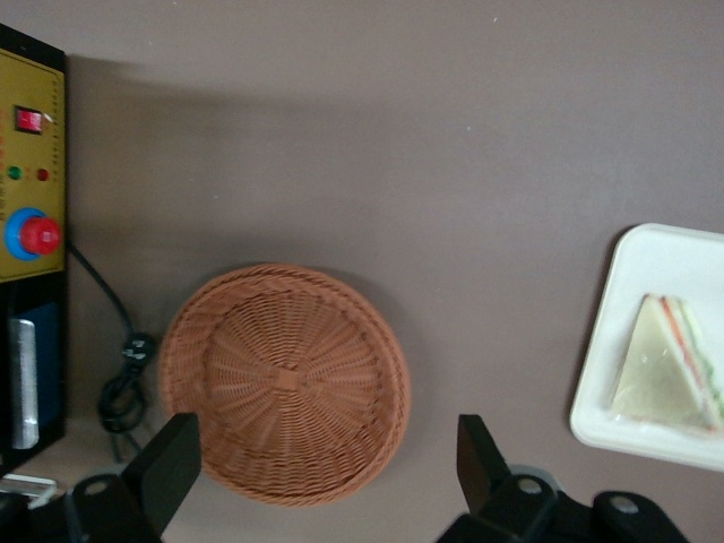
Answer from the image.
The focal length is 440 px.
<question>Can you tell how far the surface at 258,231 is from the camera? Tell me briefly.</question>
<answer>Somewhere near 20.6 inches.</answer>
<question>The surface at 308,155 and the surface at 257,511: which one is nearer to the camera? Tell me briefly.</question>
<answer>The nearer one is the surface at 308,155.</answer>
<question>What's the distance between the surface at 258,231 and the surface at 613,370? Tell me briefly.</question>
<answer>Estimated: 17.6 inches.</answer>
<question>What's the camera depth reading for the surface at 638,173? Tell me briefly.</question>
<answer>That's 18.6 inches.</answer>
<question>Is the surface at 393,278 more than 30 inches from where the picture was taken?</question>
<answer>no</answer>
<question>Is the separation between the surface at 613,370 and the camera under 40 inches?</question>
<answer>yes</answer>
